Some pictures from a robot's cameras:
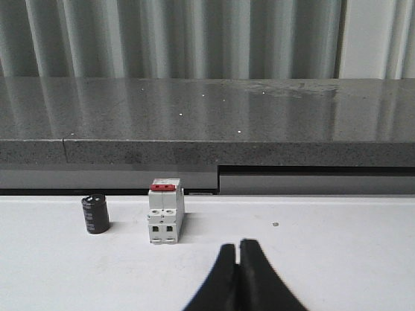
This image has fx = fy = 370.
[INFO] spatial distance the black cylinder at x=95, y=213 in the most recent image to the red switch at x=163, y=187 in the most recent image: 99 mm
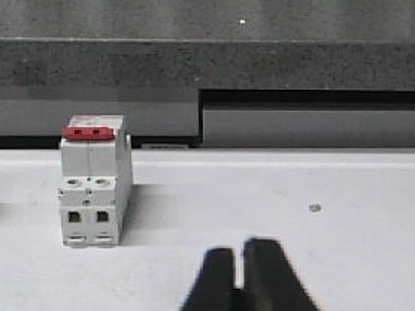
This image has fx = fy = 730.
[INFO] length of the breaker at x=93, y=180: 83 mm
